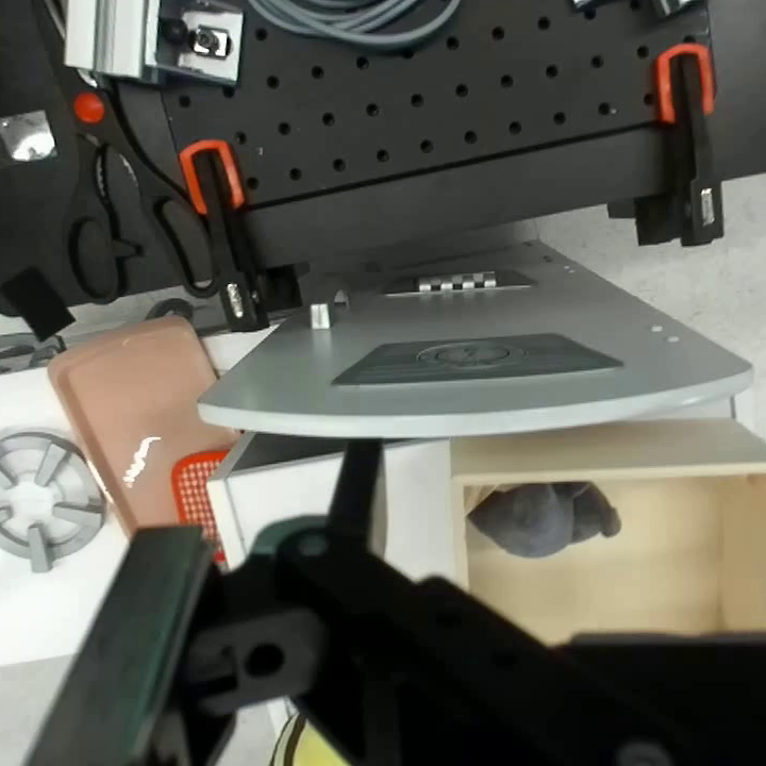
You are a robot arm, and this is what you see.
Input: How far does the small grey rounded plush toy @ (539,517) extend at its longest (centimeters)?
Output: 5.6
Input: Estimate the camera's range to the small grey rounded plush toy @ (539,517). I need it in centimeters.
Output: 30.9
